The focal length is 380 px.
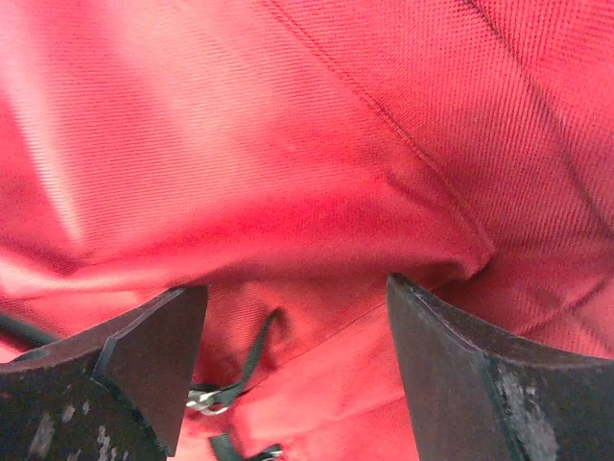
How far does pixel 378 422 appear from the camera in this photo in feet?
0.562

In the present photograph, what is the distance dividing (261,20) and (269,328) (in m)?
0.114

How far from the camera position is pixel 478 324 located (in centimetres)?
9.1

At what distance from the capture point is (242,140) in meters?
0.113

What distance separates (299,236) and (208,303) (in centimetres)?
5.3

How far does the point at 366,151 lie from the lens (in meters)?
0.114

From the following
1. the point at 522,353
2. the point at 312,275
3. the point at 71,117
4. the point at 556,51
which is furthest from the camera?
the point at 312,275

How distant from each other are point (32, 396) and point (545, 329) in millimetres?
142

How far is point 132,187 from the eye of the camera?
123mm

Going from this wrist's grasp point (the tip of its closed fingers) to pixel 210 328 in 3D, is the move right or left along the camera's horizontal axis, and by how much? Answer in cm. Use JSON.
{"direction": "left", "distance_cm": 3.6}

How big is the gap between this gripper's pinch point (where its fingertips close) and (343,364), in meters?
0.044

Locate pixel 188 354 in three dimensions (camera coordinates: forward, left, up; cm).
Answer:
(12.6, 4.1, -4.1)

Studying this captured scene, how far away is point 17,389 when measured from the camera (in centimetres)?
5.4

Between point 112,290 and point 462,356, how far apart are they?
0.121m

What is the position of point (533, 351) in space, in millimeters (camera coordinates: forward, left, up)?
(71, -42, -23)

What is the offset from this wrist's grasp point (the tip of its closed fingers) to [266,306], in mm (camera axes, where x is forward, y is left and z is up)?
(4, 12, -10)

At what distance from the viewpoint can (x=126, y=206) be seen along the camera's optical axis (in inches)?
4.94

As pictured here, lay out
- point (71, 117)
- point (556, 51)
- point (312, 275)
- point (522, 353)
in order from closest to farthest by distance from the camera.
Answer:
point (522, 353) < point (556, 51) < point (71, 117) < point (312, 275)

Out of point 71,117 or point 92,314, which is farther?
point 92,314

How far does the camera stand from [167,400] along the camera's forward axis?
0.354 feet

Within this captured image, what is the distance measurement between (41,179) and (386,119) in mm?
114

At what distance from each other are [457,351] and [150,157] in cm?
10.4

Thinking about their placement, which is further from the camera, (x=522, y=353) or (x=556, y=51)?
(x=556, y=51)

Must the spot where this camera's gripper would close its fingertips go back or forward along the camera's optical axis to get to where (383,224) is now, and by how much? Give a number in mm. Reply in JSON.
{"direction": "back", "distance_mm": 28}

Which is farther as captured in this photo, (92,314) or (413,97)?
(92,314)

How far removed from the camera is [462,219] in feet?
0.408

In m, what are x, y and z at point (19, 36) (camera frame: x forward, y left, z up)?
(0.103, 0.081, 0.055)
